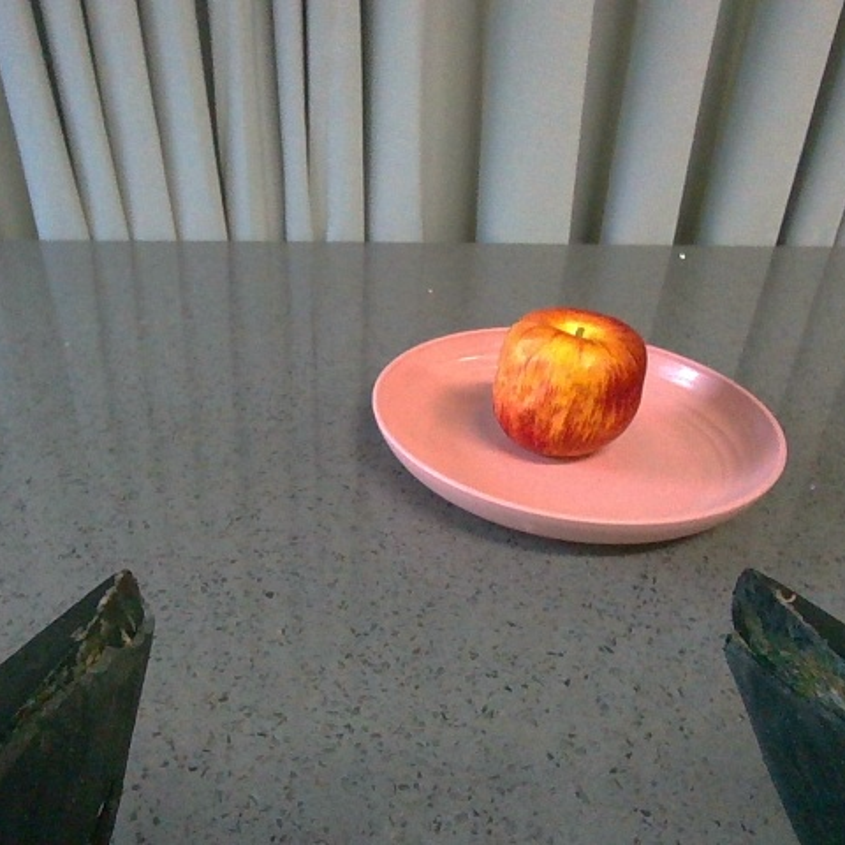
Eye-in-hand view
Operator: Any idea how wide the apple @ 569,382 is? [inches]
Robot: 3 in
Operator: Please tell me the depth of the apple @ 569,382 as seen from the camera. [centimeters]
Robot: 31 cm
